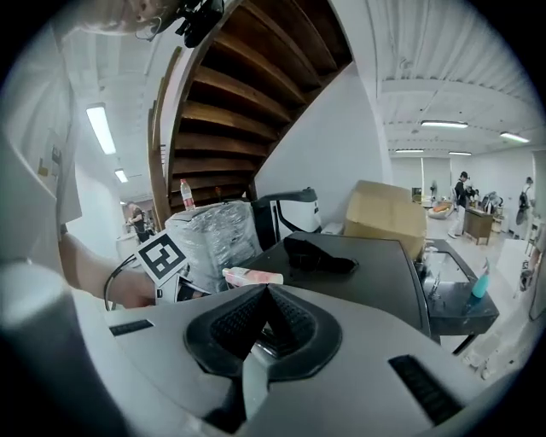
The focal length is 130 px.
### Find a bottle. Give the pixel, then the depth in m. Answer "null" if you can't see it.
x=254, y=276, 0.35m

